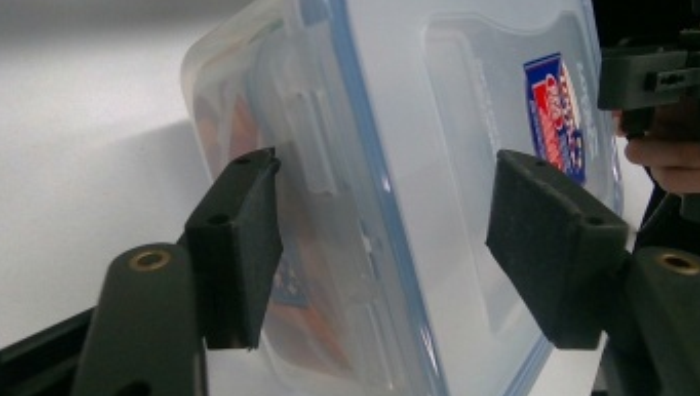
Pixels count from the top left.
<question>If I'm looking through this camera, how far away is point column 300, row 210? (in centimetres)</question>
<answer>10.3 cm</answer>
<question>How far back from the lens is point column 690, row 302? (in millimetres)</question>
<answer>60 mm</answer>
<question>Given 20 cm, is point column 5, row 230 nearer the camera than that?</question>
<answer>yes</answer>
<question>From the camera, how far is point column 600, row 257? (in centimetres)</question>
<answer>7.5 cm</answer>
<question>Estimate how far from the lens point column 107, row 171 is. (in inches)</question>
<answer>5.2 in</answer>
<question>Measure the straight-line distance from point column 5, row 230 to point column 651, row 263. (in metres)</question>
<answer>0.140 m</answer>
